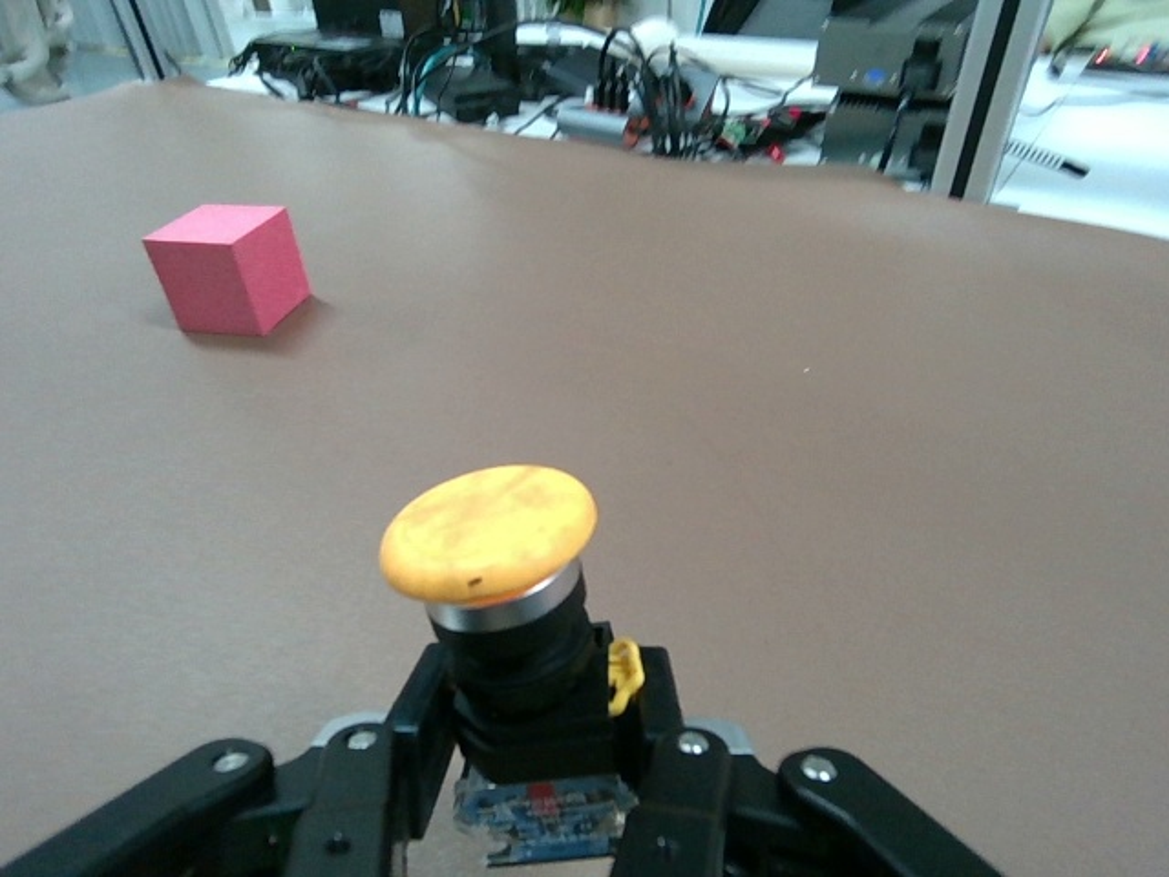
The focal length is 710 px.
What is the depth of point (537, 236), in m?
0.535
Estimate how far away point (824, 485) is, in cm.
30.4
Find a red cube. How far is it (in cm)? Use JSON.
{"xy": [229, 265], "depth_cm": 39.9}
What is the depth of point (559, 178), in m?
0.644
